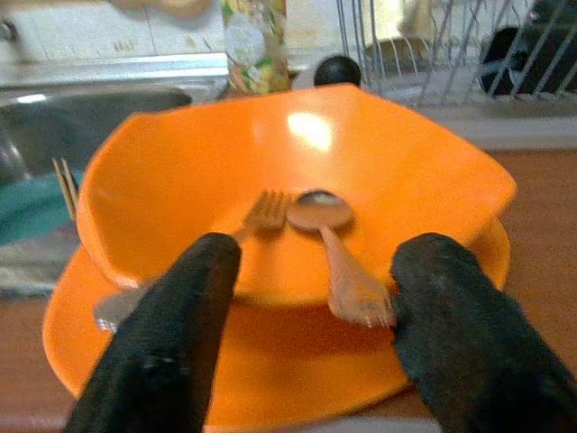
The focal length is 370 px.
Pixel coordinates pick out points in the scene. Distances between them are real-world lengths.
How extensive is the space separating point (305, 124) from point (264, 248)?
99 millimetres

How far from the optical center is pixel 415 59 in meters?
0.455

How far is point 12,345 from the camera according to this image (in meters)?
0.170

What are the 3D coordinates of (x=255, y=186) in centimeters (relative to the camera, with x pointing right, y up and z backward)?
(-2.3, 1.9, -25.5)

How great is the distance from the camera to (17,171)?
56.1cm

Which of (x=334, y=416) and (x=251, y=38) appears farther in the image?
(x=251, y=38)

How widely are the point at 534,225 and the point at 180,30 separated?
0.564 meters

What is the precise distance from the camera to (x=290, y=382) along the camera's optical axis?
13.2 cm

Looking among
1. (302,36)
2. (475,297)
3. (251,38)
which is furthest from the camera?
(302,36)

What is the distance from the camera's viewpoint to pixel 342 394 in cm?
12.9

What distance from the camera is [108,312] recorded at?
0.271 ft

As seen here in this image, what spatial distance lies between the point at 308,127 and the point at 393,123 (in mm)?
61

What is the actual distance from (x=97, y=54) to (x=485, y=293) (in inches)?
27.60

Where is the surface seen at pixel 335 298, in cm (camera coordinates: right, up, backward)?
(1.3, -2.3, -9.8)

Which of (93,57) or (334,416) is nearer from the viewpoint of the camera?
(334,416)

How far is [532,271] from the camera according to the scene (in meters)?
0.187

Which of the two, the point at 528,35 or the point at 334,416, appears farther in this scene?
the point at 528,35

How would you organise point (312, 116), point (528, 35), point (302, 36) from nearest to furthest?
point (312, 116), point (528, 35), point (302, 36)

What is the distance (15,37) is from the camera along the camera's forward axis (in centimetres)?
59.9

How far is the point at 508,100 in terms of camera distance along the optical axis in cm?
35.6

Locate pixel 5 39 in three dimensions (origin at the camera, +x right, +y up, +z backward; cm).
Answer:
(-45.6, 28.1, -58.6)

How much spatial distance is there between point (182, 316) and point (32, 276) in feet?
0.612

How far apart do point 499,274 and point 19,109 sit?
0.659 meters
